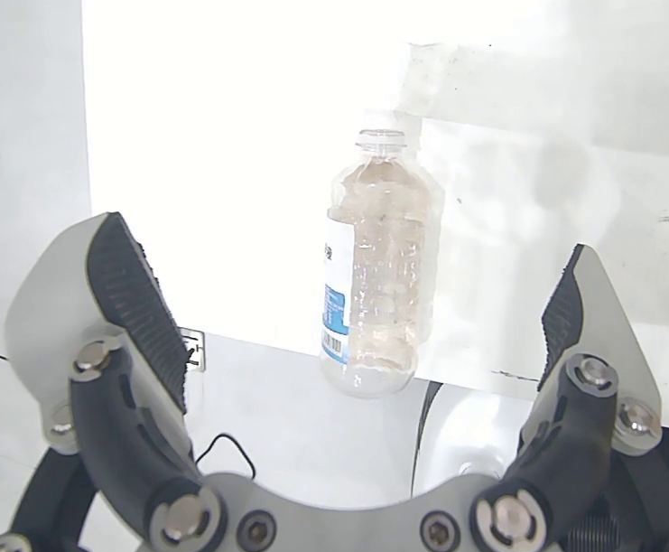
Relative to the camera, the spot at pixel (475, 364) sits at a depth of 32.4cm.
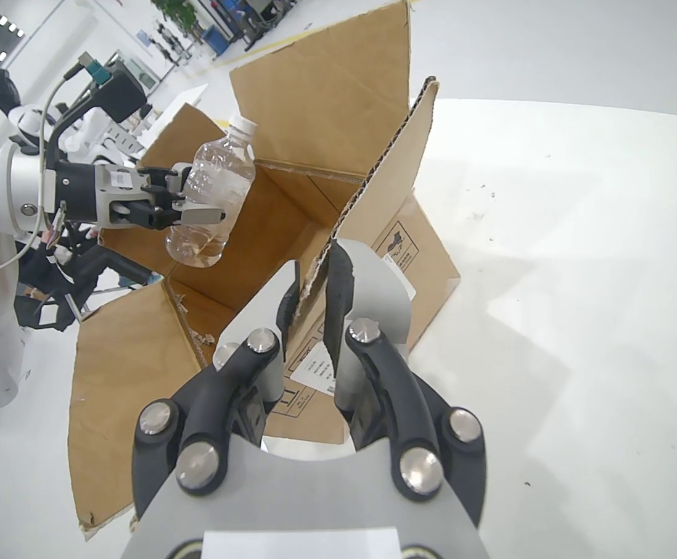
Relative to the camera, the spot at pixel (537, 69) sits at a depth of 121.0cm.
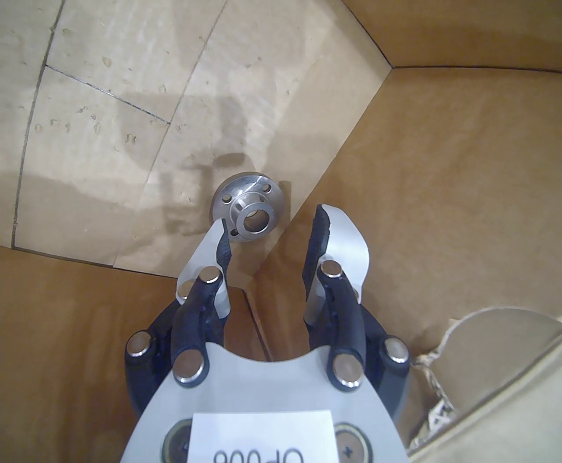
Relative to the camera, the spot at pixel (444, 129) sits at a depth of 10.6cm.
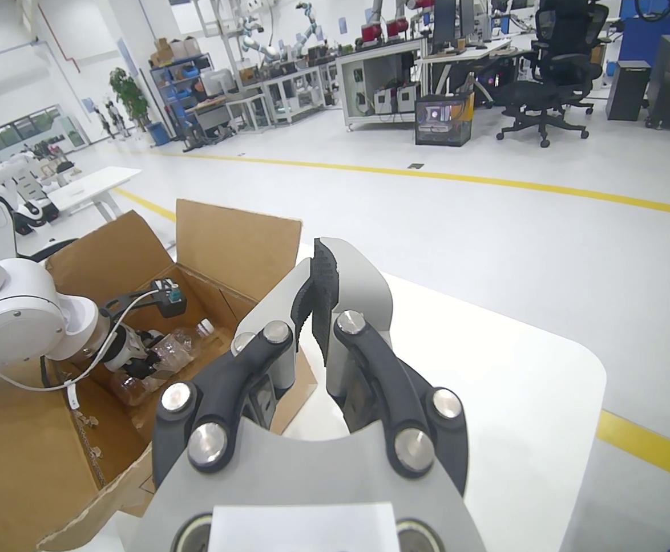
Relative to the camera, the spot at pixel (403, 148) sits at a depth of 273.2cm.
